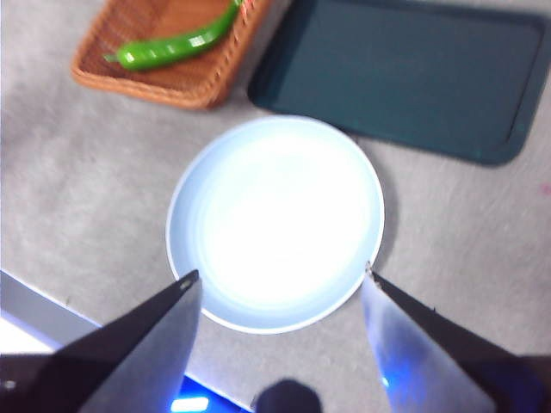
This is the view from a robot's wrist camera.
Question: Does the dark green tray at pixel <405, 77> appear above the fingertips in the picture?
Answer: Yes.

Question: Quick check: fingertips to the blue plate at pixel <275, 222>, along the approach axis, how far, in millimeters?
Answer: Roughly 219 millimeters.

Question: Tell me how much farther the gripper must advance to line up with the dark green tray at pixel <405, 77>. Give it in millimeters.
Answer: Roughly 280 millimeters.

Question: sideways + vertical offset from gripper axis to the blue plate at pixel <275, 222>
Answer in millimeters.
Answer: Left 5 millimeters, down 75 millimeters.

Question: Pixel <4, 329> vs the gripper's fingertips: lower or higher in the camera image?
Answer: Lower.

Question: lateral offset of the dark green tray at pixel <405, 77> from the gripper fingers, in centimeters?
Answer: Right 11.9 centimeters.

